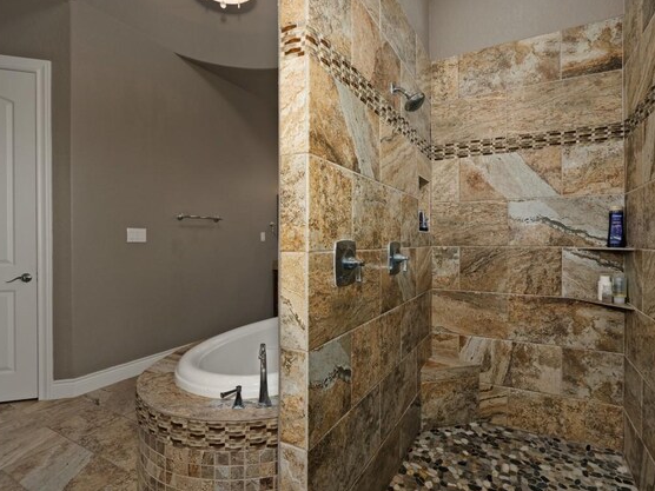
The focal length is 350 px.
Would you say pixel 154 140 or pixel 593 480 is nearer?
pixel 593 480

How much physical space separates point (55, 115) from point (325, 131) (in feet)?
7.62

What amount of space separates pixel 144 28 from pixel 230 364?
2707 mm

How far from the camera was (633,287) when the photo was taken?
168 cm

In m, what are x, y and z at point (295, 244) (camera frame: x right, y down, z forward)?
(-0.10, 0.00, 1.06)

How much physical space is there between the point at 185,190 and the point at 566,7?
10.1ft

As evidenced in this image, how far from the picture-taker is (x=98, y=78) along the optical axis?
8.50 feet

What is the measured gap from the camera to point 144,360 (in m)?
2.90

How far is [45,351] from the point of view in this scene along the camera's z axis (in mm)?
2427

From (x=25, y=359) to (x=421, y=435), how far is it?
262cm

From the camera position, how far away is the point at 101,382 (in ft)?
8.55

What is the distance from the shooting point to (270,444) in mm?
1192

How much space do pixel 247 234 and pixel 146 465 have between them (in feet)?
8.80

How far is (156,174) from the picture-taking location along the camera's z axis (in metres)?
2.97

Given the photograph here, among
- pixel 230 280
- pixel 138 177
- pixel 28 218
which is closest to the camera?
pixel 28 218

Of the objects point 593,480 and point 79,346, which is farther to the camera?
point 79,346

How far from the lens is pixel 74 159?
2.50 metres

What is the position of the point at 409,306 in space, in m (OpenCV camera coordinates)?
(0.45, 0.33, 1.89)

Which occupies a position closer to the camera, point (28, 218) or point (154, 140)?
point (28, 218)

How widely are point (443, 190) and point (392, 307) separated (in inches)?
39.7

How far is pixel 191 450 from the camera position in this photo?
1.22m

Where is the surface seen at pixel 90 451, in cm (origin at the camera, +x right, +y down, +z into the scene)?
(-121, 105, 184)

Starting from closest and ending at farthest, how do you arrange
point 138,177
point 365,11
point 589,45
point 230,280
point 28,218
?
1. point 365,11
2. point 589,45
3. point 28,218
4. point 138,177
5. point 230,280
